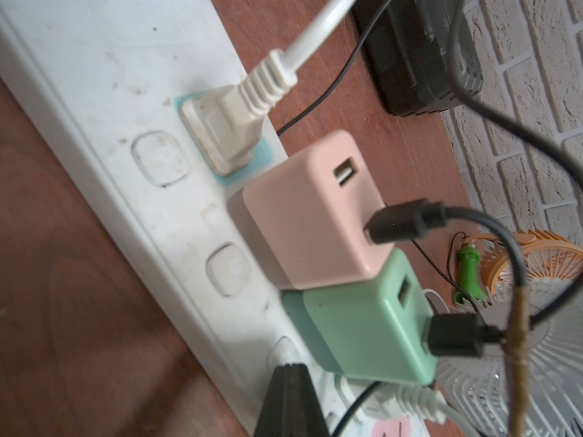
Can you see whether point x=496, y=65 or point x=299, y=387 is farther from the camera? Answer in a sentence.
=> The farther one is point x=496, y=65.
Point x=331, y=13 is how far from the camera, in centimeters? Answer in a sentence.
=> That's 7.3 cm.
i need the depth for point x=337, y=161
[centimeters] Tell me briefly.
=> Somewhere near 7.8 cm.
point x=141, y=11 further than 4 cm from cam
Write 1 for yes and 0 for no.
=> 1
